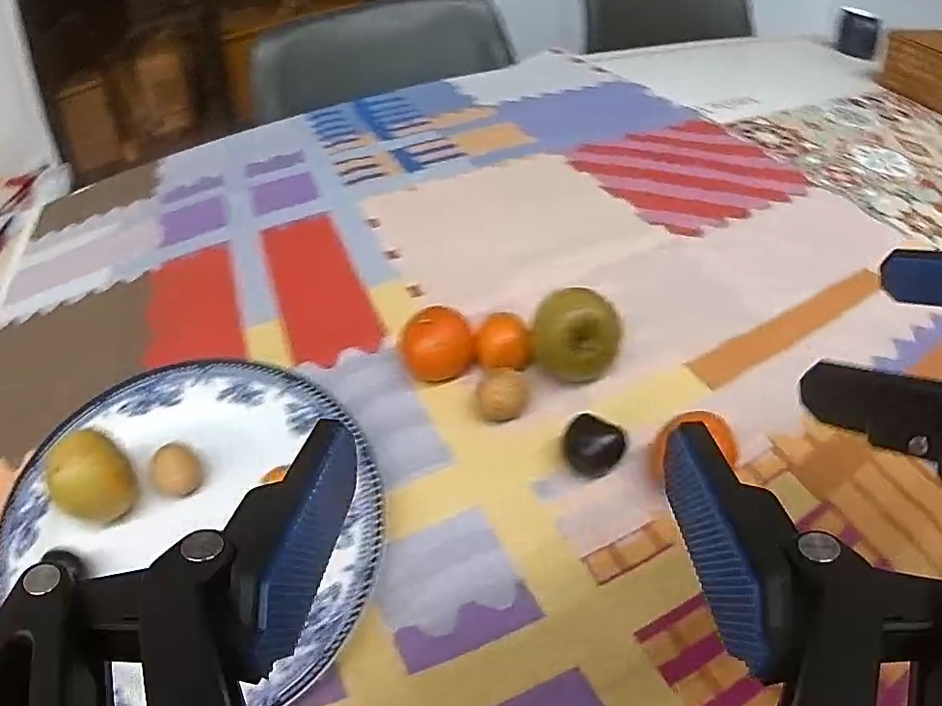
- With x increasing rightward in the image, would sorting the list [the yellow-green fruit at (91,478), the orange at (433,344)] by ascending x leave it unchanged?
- yes
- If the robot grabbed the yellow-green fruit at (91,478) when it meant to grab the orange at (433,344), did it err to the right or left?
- left
